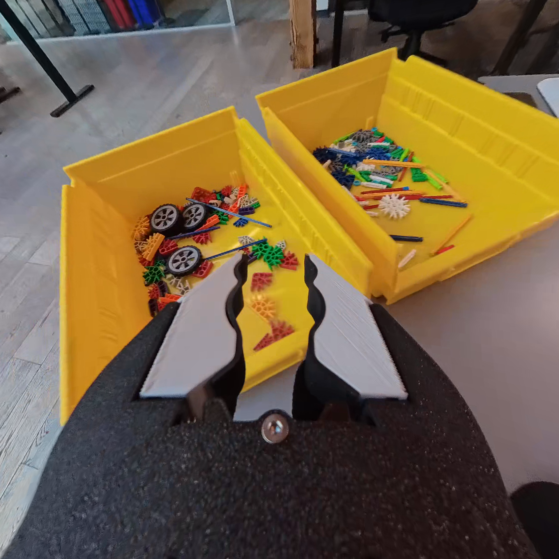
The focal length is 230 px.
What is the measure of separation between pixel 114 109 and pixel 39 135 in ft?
2.19

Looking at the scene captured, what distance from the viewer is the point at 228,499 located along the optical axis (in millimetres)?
42

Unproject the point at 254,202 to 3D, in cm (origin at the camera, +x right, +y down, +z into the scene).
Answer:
(-3.6, -11.2, 34.1)

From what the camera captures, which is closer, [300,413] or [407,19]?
[300,413]

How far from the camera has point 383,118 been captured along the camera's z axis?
0.38 m

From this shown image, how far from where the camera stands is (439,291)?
25.4 centimetres

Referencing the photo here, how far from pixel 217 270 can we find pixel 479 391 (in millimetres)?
248

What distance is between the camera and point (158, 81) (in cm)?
232.5

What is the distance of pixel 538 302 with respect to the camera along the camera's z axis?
236 mm

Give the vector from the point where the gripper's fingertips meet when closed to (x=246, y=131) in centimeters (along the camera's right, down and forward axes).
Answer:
(-3.8, -15.8, 12.1)

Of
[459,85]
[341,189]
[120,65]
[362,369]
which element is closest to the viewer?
[362,369]

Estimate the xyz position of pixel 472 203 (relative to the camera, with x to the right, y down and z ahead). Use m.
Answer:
(0.247, -0.097, 0.300)

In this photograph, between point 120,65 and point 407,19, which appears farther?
point 120,65

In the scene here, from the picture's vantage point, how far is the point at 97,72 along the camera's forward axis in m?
2.64

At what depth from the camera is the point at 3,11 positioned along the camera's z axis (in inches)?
69.25

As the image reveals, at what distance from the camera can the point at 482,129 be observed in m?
0.26

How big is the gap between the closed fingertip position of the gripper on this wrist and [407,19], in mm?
2009

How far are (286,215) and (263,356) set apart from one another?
15.5cm

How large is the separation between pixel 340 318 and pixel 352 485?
5.0 centimetres

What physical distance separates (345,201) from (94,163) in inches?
11.40

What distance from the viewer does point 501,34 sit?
1999mm

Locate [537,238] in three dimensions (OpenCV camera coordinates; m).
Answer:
(0.296, -0.047, 0.270)

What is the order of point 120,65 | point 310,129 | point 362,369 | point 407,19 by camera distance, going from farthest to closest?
1. point 120,65
2. point 407,19
3. point 310,129
4. point 362,369

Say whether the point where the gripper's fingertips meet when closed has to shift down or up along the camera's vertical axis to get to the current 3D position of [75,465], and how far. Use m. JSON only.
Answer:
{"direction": "down", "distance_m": 0.053}

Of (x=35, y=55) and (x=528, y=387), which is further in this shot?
(x=35, y=55)

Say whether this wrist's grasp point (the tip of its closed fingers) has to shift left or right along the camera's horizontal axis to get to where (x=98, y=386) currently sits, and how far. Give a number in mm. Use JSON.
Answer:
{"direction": "left", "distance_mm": 49}

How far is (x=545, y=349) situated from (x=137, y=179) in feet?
1.57
